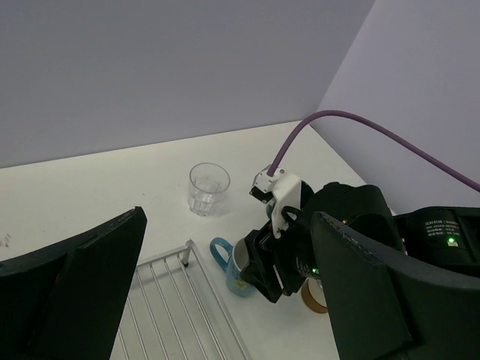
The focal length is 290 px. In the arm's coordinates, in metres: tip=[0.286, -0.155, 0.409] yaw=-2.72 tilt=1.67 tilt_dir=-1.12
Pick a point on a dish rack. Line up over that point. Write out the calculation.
Dish rack: at (177, 318)
Where the gripper would land: below the image
Error right in the image ≈ 0.007 m
Error up in the image ≈ 0.089 m
Image right, in the arm's axes = (cos(yaw), sin(yaw)) = (cos(-2.72), sin(-2.72)) = (-0.912, -0.409)
Image up, in the arm's axes = (-sin(yaw), cos(yaw)) = (0.409, -0.912)
Move = error right × image right + error up × image up = 0.007 × (-0.912, -0.409) + 0.089 × (0.409, -0.912) = (0.030, -0.084) m
Goal = tip + move = (0.286, -0.155) + (0.030, -0.084) = (0.316, -0.239) m
Distance to move = √(0.030² + (-0.084)²) = 0.089 m
Already lined up (within 0.02 m)? 0.089 ≥ 0.02, so no
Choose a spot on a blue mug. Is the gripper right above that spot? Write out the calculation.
Blue mug: at (237, 262)
Where the gripper would land: below the image
Error right in the image ≈ 0.081 m
Error up in the image ≈ 0.149 m
Image right, in the arm's axes = (cos(yaw), sin(yaw)) = (cos(-2.72), sin(-2.72)) = (-0.912, -0.409)
Image up, in the arm's axes = (-sin(yaw), cos(yaw)) = (0.409, -0.912)
Move = error right × image right + error up × image up = 0.081 × (-0.912, -0.409) + 0.149 × (0.409, -0.912) = (-0.013, -0.169) m
Goal = tip + move = (0.286, -0.155) + (-0.013, -0.169) = (0.273, -0.324) m
Distance to move = √((-0.013)² + (-0.169)²) = 0.169 m
Lined up (within 0.02 m)? 0.169 ≥ 0.02, so no
